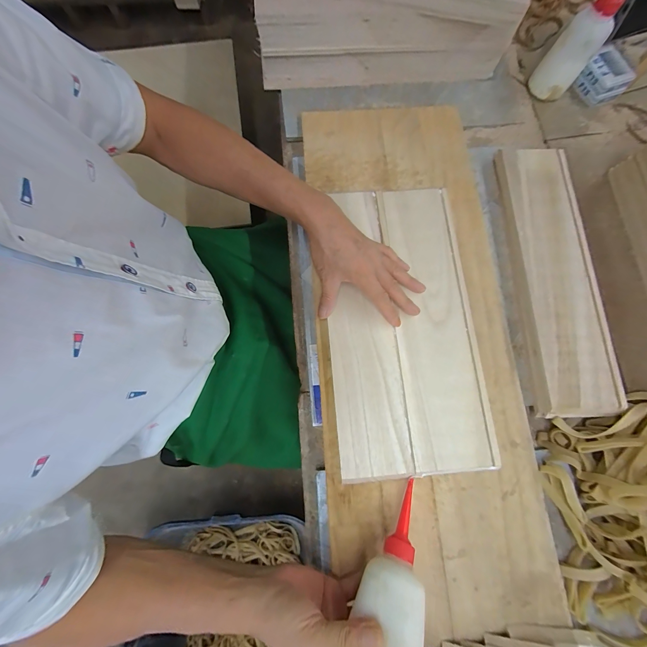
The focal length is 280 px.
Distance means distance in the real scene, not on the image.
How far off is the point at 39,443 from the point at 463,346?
0.41 meters

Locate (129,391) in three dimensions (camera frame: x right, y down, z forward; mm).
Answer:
(-151, 53, 214)

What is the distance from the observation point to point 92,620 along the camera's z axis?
0.24 metres

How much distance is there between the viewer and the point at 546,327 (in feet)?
1.16

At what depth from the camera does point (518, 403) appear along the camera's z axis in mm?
347

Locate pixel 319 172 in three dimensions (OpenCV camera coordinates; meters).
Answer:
(-0.006, -0.226, 0.412)

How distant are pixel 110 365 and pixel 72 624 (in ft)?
0.80

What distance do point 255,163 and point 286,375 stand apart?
29.8 centimetres

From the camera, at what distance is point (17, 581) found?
0.587ft

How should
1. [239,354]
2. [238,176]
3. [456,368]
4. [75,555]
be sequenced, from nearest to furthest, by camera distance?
[75,555], [238,176], [456,368], [239,354]

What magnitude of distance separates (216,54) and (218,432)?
1.02m

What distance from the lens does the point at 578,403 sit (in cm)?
33.3

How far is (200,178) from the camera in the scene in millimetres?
328

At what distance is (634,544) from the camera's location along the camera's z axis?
0.30 meters

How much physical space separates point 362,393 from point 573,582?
312 millimetres

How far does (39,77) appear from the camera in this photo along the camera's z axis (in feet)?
0.68

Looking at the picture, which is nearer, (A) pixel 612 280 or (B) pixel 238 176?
(B) pixel 238 176

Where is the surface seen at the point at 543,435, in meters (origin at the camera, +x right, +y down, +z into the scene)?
(0.284, 0.144, 0.355)

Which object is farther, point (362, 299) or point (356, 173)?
point (356, 173)

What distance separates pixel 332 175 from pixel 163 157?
0.22 meters

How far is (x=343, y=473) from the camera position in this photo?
0.32m

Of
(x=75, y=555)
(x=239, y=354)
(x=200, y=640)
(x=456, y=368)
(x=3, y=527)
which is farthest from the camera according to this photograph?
(x=200, y=640)

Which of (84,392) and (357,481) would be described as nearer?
(84,392)
